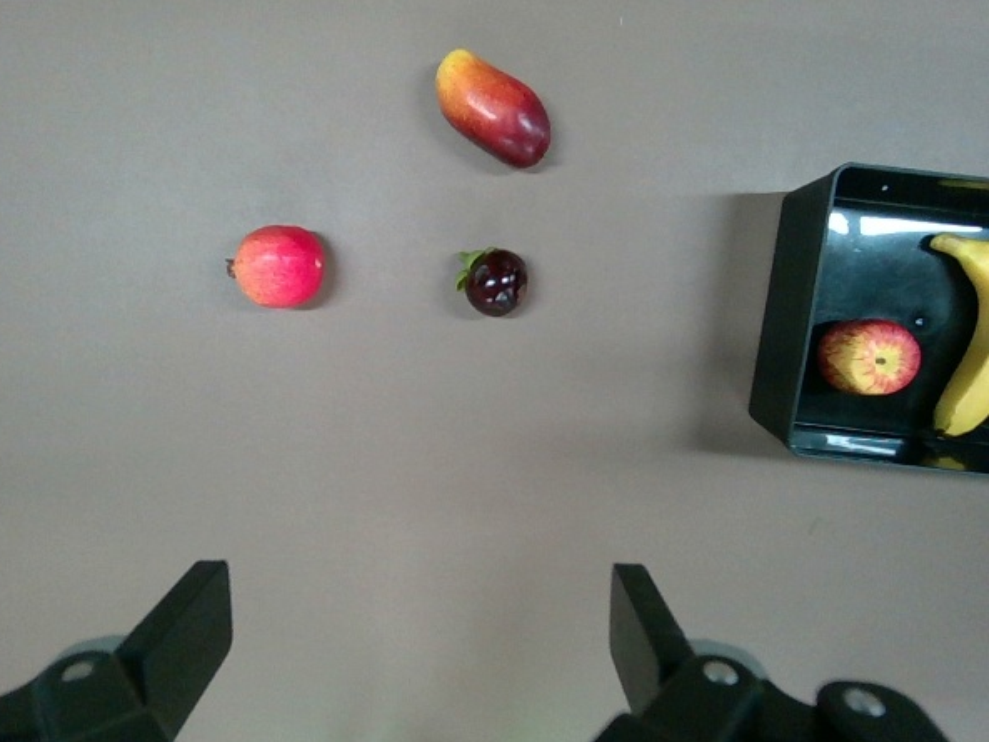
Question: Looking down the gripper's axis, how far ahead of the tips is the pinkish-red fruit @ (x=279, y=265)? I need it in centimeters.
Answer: 40.9 cm

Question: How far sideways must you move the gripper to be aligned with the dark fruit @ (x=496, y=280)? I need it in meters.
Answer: right: 0.041 m

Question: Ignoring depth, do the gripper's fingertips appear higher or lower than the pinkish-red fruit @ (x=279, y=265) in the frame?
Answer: lower

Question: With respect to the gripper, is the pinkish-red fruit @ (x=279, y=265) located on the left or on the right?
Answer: left

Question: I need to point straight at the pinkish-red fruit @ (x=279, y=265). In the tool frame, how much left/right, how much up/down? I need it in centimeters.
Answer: left: 14.9 cm and up: 10.2 cm

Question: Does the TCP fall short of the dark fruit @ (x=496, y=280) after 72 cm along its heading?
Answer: no

